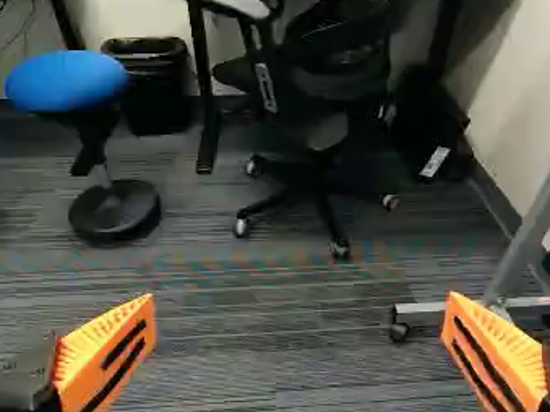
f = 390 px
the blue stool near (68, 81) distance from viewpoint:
3 feet
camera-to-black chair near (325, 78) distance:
4 feet
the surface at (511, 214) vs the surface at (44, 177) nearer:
the surface at (511, 214)
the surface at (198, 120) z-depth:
7 feet
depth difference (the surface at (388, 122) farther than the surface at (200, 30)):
1 foot
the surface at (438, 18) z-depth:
6 feet
